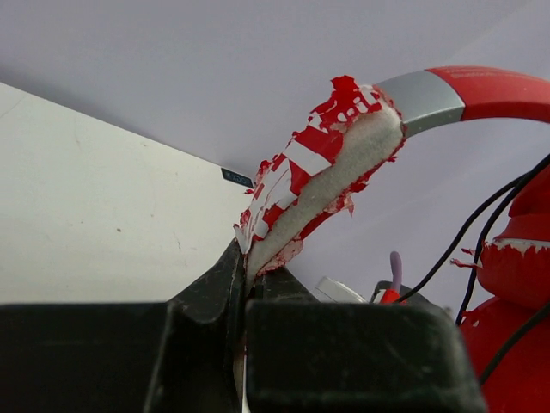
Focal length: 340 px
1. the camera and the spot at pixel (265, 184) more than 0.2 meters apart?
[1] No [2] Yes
1
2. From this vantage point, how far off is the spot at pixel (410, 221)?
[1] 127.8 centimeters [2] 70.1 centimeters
2
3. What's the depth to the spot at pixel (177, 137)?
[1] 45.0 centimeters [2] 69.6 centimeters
2
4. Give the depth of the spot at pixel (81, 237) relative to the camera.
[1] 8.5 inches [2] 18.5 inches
2
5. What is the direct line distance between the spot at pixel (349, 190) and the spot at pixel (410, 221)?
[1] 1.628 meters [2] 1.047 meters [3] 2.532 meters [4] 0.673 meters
4
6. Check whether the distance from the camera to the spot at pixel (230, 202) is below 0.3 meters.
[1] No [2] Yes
1
